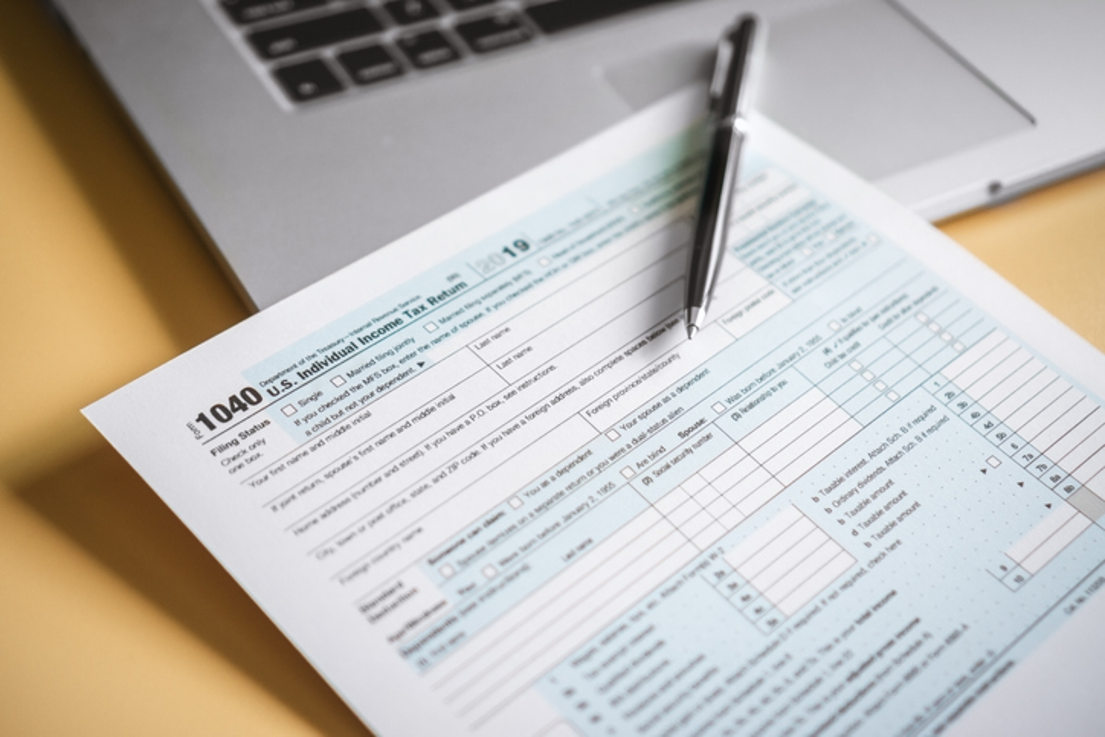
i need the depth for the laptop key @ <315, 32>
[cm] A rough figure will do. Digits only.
41

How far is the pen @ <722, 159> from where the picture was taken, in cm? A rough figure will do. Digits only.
38

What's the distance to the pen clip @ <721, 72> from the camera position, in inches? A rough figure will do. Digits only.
16

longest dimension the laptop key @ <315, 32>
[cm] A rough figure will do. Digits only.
4

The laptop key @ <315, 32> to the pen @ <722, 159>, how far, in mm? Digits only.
137

